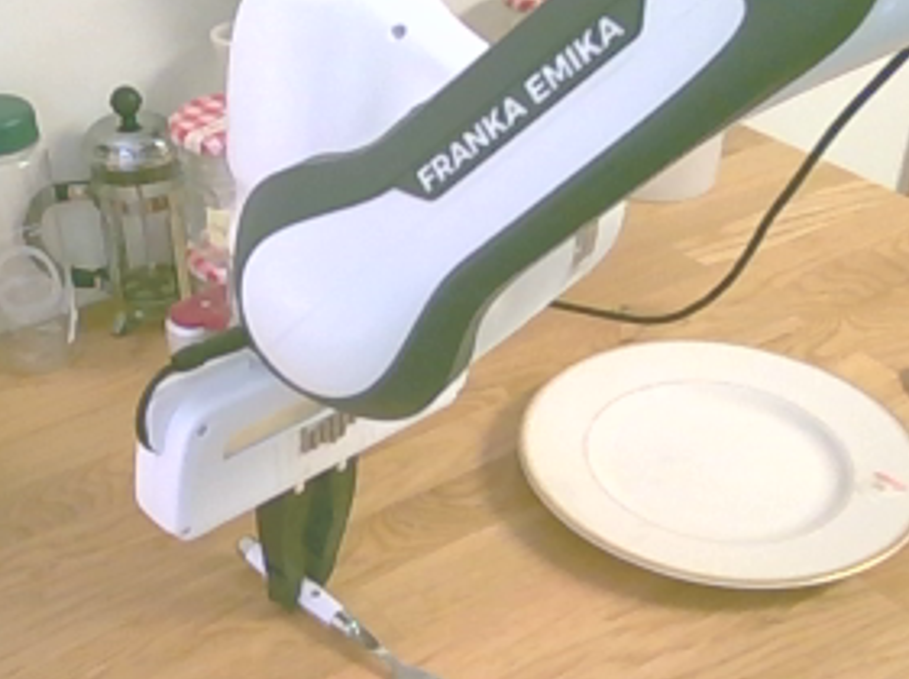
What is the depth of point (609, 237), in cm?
52.1
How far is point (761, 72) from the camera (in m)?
0.34
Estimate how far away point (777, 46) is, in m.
0.34
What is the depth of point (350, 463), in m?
0.68
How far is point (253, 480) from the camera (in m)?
0.62
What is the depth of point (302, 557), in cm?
69.4
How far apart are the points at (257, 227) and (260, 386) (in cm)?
15.1
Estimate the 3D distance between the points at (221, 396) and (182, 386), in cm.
1.8
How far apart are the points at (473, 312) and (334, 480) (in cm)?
27.1
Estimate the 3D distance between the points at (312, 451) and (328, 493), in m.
0.05
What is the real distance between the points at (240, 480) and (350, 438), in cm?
7.2
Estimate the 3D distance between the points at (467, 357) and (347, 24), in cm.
14.9
